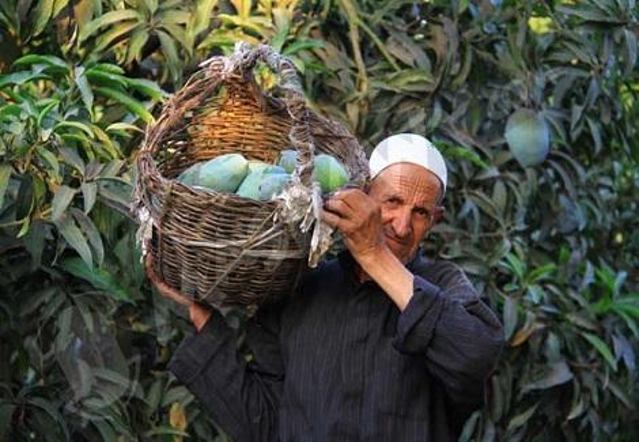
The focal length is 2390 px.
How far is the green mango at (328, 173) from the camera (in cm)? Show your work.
Edges: (326, 154), (326, 193)
Physical span ≈ 5.8 cm
Apparent span = 193 - 154 = 39 px
Distance = focal length · physical span / apparent span = 2390 · 5.8 / 39 = 355.4 cm
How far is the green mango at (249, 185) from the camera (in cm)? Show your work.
Edges: (258, 168), (252, 199)
Physical span ≈ 4.6 cm
Apparent span = √((258 - 252)² + (199 - 168)²) = 32 px
Distance = focal length · physical span / apparent span = 2390 · 4.6 / 32 = 343.6 cm
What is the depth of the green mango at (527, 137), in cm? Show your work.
Edges: (527, 108), (527, 167)
Physical span ≈ 13.4 cm
Apparent span = 167 - 108 = 59 px
Distance = focal length · physical span / apparent span = 2390 · 13.4 / 59 = 542.8 cm
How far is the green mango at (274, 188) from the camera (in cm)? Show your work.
Edges: (285, 172), (262, 200)
Physical span ≈ 5.2 cm
Apparent span = √((285 - 262)² + (200 - 172)²) = 36 px
Distance = focal length · physical span / apparent span = 2390 · 5.2 / 36 = 345.2 cm
